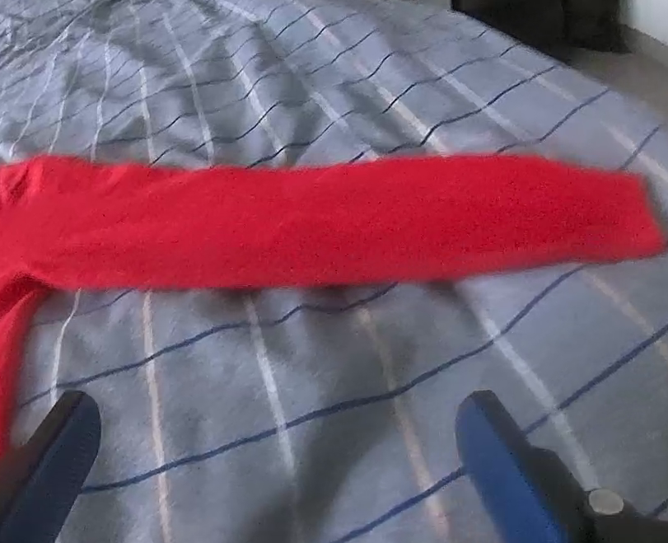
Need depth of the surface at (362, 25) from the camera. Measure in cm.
About 43.7 centimetres.
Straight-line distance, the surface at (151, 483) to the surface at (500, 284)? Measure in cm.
About 16.7 centimetres.
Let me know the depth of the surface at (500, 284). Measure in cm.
About 21.9 centimetres.
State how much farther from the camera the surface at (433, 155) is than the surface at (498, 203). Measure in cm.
About 6.2 centimetres.
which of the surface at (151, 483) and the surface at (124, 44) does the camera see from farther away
The surface at (124, 44).
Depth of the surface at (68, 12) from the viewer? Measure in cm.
About 103.2 centimetres.
